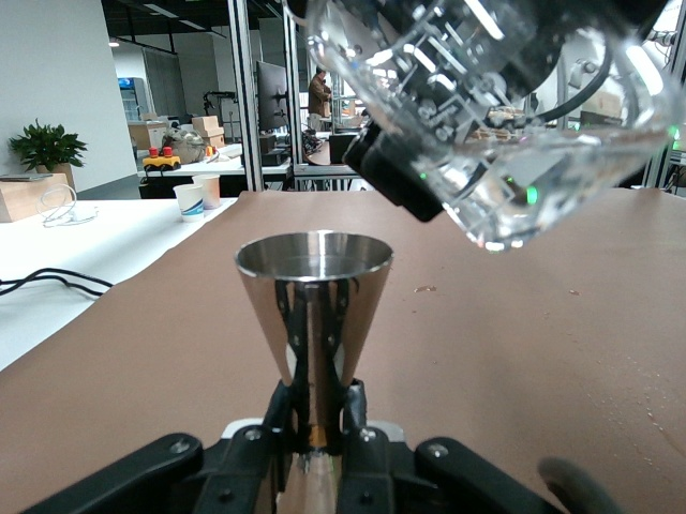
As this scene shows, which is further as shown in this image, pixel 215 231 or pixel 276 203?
pixel 276 203

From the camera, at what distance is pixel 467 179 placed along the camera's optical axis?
183mm

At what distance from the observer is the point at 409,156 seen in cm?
19.3

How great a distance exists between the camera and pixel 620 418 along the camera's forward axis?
34.7cm

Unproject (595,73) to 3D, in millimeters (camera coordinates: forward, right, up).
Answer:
(162, 98, 74)

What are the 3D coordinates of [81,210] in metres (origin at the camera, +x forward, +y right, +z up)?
(1.154, -0.740, 0.143)

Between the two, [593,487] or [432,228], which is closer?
[593,487]

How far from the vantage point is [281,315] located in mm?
110

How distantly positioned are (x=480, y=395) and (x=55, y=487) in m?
0.347

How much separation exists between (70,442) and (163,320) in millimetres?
208

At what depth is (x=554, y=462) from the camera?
1.011 ft

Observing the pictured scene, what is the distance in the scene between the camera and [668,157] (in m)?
1.142

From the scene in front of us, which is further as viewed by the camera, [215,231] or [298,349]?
[215,231]

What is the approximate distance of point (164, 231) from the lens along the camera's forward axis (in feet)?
3.070

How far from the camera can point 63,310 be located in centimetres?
58.7

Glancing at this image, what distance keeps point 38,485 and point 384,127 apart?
0.350 metres

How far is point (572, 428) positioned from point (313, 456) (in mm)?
291
